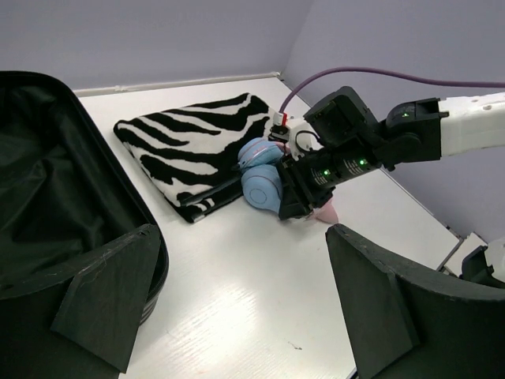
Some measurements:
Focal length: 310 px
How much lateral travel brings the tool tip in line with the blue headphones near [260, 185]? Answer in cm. Right 1.7 cm
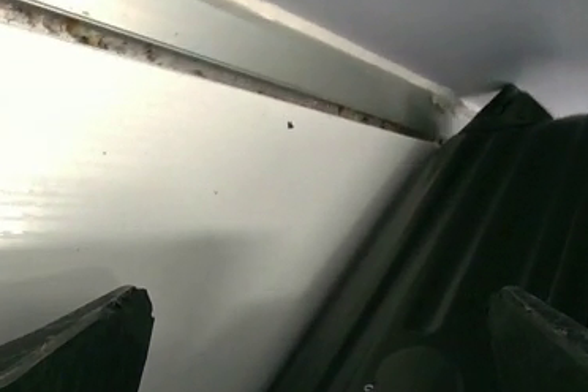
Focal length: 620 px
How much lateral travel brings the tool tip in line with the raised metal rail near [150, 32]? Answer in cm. Left 4.7 cm
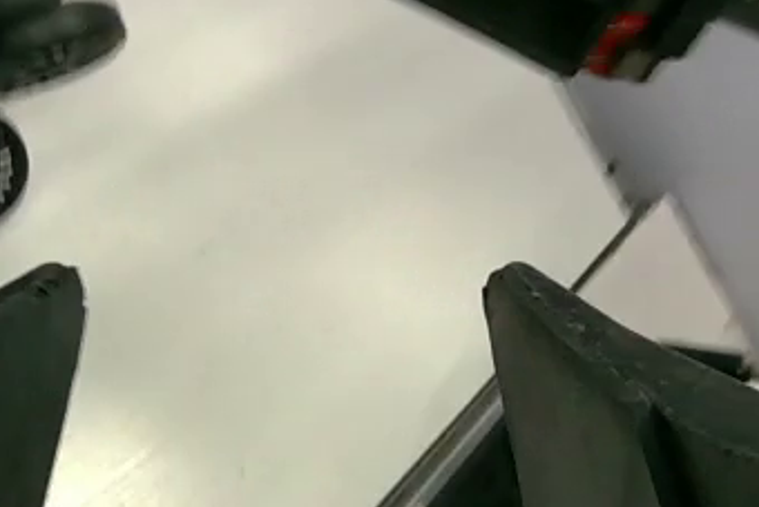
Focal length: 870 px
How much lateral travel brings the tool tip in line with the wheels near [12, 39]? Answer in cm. Left 8.2 cm
